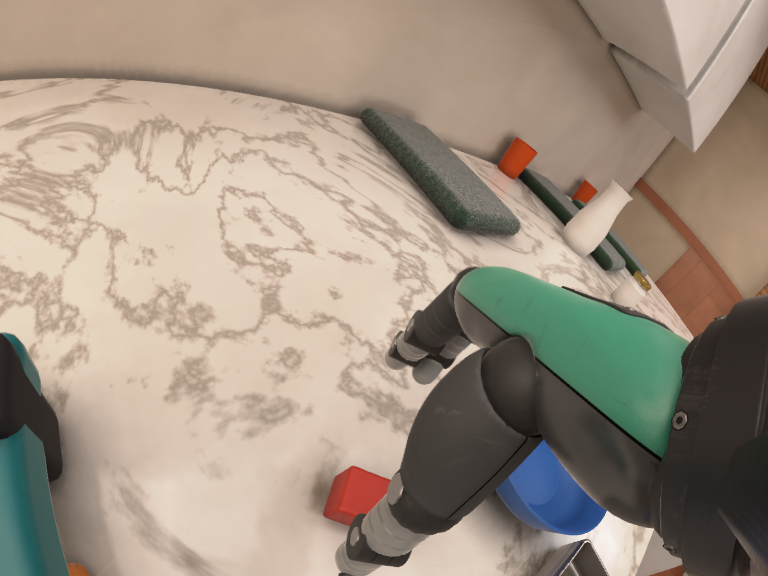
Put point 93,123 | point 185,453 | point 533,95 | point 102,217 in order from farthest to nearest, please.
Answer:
point 533,95 → point 93,123 → point 102,217 → point 185,453

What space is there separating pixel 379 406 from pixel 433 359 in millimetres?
77

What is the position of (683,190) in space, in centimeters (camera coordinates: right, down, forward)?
(211.0, -68.7, 179.9)

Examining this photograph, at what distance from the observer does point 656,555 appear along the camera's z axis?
2.072ft

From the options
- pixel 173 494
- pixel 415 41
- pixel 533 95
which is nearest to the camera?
pixel 173 494

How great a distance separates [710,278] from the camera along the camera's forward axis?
1.691m

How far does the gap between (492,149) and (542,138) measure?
0.882 feet

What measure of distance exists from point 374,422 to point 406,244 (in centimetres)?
27.6

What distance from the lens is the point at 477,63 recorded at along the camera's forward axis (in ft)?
2.688

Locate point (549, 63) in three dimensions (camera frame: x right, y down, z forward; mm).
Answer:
(539, -732, 905)

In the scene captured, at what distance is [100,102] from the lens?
37.5 centimetres

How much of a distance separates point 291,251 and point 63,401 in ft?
0.868

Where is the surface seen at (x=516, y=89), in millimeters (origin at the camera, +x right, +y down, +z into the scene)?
(423, -633, 953)

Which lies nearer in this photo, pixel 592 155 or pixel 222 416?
pixel 222 416

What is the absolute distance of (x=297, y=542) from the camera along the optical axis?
0.183 meters

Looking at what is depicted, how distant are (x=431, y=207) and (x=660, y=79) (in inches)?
41.39

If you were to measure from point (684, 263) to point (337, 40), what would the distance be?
253.8 centimetres

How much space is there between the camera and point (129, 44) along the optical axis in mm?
419

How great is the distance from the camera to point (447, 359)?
0.244 meters

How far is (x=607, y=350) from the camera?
0.223 feet

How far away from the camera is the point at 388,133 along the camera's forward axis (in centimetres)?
69.8

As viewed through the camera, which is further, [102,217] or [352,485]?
[102,217]
